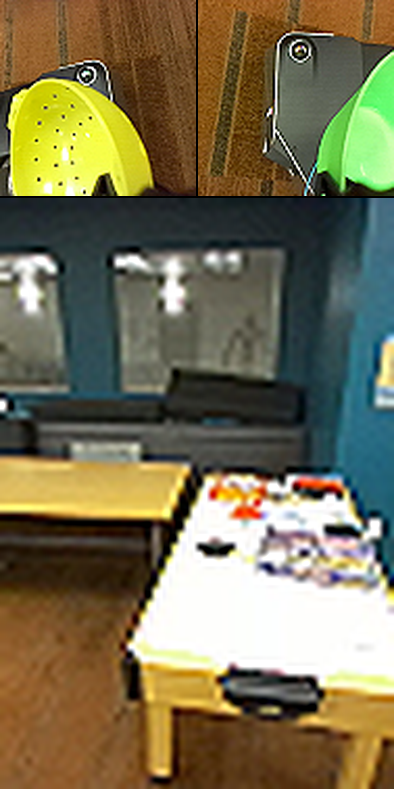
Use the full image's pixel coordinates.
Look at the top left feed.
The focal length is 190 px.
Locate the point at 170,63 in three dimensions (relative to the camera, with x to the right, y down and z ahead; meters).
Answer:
(0.279, -0.134, 0.734)

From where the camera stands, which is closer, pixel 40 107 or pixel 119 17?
pixel 40 107

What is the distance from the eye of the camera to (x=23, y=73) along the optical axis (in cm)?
93.8

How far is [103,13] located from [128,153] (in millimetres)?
864

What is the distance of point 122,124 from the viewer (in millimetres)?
141

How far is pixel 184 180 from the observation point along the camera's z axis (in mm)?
639

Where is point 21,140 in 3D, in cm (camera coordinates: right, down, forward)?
(-7.5, 4.2, 18.5)

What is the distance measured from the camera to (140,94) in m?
0.739

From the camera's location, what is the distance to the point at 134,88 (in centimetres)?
75.2

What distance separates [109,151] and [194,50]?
2.267ft

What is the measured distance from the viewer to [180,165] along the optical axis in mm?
652

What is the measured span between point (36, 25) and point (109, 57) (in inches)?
17.95

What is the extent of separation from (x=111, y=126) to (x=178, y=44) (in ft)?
2.356

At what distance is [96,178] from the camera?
173mm

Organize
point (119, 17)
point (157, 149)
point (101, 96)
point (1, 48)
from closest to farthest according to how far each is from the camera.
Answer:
point (101, 96) → point (157, 149) → point (119, 17) → point (1, 48)

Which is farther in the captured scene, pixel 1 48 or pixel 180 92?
pixel 1 48

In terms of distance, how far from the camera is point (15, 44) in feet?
3.274
